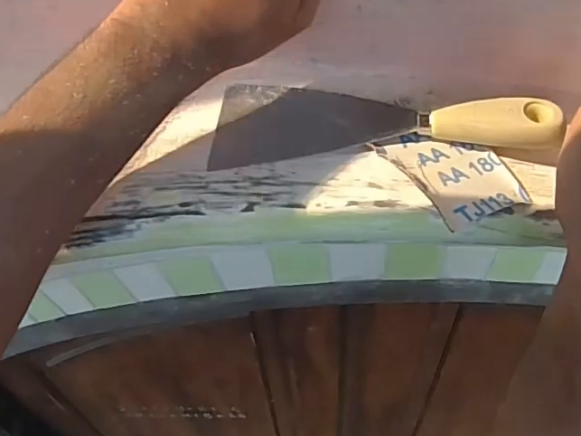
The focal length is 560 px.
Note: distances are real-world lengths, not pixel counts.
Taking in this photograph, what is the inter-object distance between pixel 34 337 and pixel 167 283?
0.216 metres

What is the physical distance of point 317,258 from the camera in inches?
19.12

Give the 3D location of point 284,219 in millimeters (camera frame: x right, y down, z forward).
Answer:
(-3, 1, 300)

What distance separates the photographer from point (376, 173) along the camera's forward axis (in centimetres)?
30.5

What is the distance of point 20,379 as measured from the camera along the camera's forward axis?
93.4 centimetres

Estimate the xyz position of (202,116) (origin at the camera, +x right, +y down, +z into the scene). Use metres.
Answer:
(-0.055, -0.064, 0.342)

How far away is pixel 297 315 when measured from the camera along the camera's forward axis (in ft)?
2.456

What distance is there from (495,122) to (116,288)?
1.251ft

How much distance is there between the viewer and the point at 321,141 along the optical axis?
317mm

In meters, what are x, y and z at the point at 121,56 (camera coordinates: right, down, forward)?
(-0.080, -0.079, 0.250)

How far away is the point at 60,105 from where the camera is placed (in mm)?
239

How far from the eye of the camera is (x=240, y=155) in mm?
317

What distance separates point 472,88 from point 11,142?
280 mm

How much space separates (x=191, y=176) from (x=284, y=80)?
0.297ft

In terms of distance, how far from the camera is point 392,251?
47.5 centimetres

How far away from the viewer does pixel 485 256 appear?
0.481m

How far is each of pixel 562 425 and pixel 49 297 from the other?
48.6 centimetres
